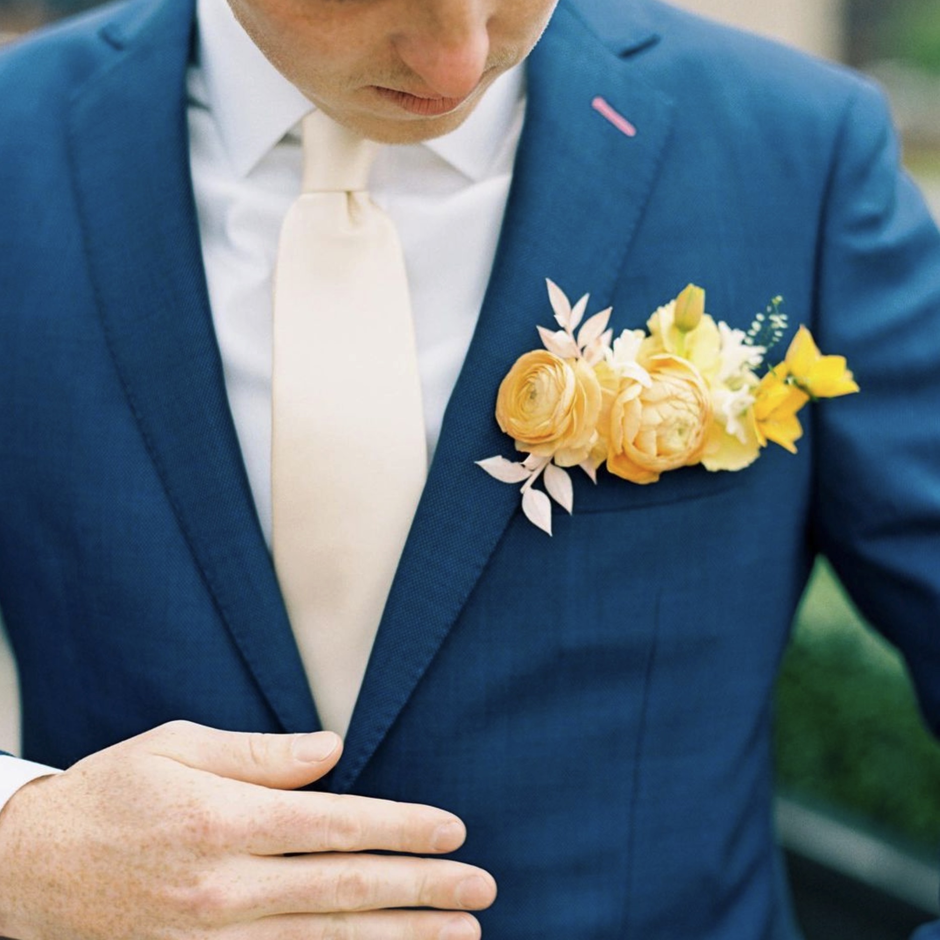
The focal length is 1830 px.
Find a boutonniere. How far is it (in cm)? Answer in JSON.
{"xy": [652, 397], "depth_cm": 89.9}
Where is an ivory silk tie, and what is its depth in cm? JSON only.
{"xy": [342, 416], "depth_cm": 92.0}
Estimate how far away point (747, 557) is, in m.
0.961
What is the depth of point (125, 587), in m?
0.930
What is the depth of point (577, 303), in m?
0.914
